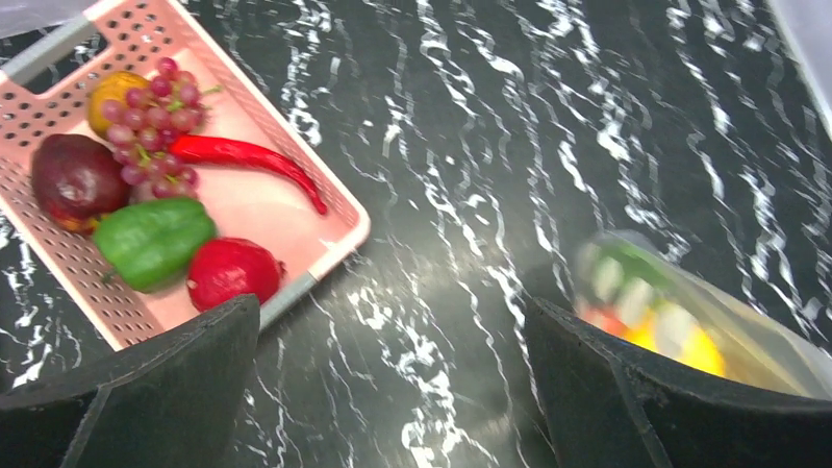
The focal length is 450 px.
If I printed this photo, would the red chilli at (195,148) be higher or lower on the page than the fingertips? higher
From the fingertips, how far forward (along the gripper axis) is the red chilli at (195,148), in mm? 252 mm
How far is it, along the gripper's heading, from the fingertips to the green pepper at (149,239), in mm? 156 mm
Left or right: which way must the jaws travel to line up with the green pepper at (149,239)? left
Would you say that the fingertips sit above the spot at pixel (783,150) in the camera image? no
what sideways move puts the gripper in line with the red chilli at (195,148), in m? left by 0.181 m
